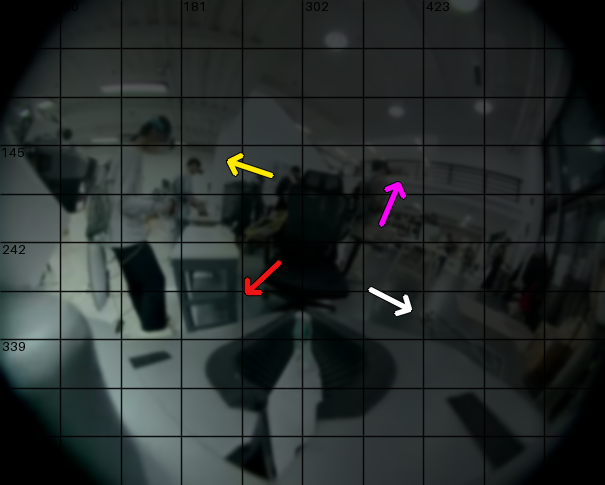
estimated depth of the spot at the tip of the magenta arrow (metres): 4.43
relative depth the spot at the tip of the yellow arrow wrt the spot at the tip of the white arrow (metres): 1.09
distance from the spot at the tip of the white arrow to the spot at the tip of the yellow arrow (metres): 3.81
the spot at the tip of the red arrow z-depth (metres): 1.25
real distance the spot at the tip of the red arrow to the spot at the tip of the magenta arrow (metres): 5.69
